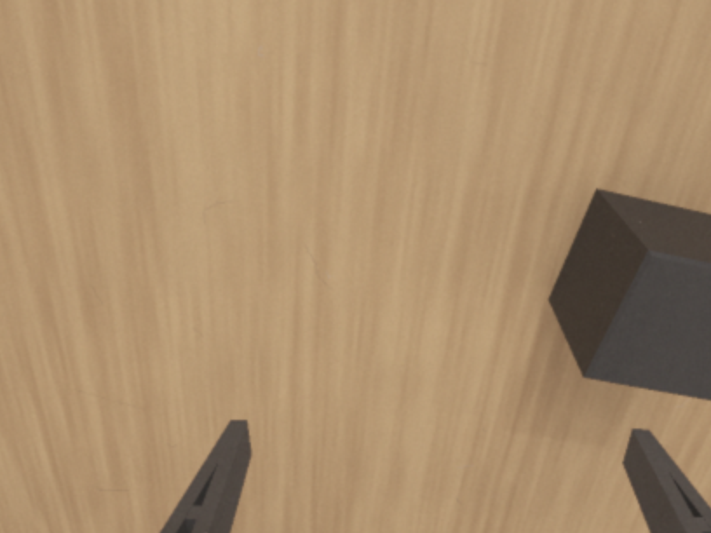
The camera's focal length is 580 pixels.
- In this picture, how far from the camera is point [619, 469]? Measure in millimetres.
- 182 mm.
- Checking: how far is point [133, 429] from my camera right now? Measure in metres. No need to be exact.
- 0.18 m.
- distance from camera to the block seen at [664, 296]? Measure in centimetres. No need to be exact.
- 11 cm.
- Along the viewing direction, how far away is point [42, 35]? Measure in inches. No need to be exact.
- 5 in.
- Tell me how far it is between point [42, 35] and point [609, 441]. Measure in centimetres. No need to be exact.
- 18 cm.
